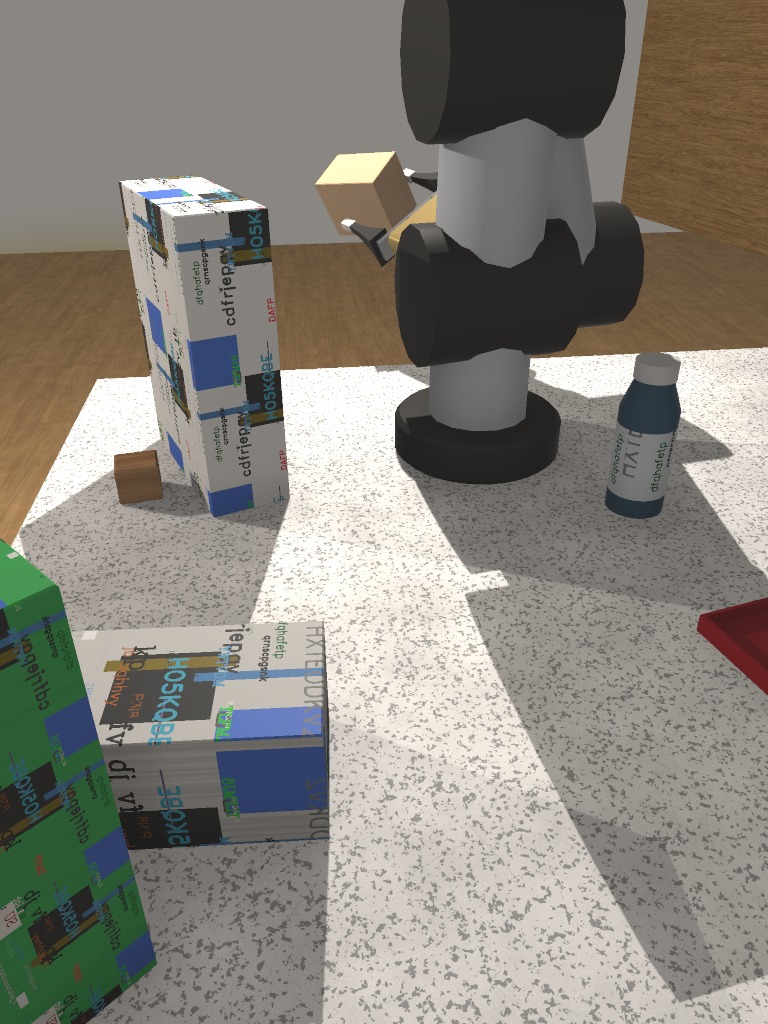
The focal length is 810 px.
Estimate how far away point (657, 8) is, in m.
4.747
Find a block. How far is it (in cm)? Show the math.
Position in the image: (138, 476)
Edge pixels: (134, 452), (141, 501)
Size in the image = √((141 - 134)² + (501 - 452)²) = 49 px
Physical size ≈ 4.0 cm
Distance = focal length × physical size / size in the image = 810 × 4.0 / 49 = 66.1 cm
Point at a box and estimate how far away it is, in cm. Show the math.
Position in the image: (212, 731)
Edge pixels: (197, 626), (209, 845)
Size in the image = √((209 - 197)² + (845 - 626)²) = 219 px
Physical size ≈ 9.8 cm
Distance = focal length × physical size / size in the image = 810 × 9.8 / 219 = 36.2 cm
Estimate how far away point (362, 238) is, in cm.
86.5
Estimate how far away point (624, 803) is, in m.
0.379
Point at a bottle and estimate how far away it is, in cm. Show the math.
Position in the image: (645, 438)
Edge pixels: (632, 517), (658, 353)
Size in the image = √((658 - 632)² + (517 - 353)²) = 166 px
Physical size ≈ 12.0 cm
Distance = focal length × physical size / size in the image = 810 × 12.0 / 166 = 58.6 cm
